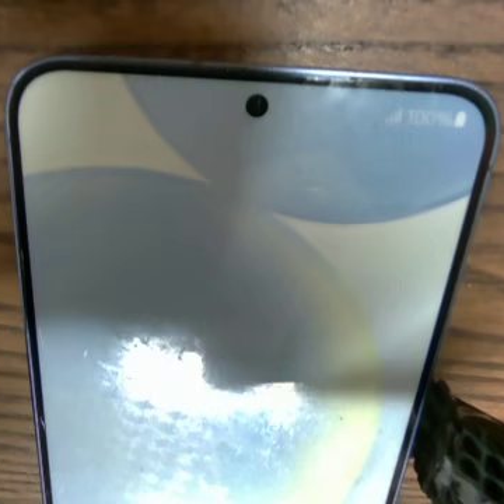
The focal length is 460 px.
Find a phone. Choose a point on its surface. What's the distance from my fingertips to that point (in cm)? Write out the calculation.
Where the fingertips would meet: pixel (202, 414), depth ≈ 9.5 cm
Phone: pixel (248, 198), depth ≈ 7.5 cm
Ahead = object depth − fingertip depth = 7.5 − 9.5 = -2.0 cm
Right of the fingertips ≈ 0.8 cm
Down from the fingertips ≈ -4.3 cm
Straight-line distance = √(ahead² + right² + down²) = √((-2.0)² + 0.8² + (-4.3)²) = 4.8 cm
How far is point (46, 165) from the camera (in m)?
0.073
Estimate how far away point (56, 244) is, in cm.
7.8
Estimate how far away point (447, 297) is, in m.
0.084
